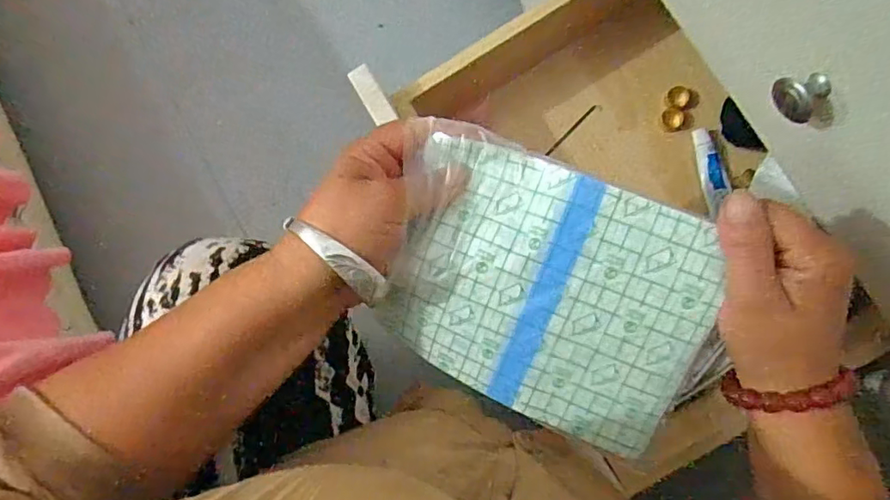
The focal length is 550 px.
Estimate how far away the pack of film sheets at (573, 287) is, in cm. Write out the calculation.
Edge pixels: (406, 231), (729, 362)
Physical span: about 18.0 cm
Span in pixels = sqrt((729 - 406)^2 + (362 - 231)^2) = 349 px
Distance = focal length * physical span / span in pixels = 550 * 18.0 / 349 = 28.4 cm
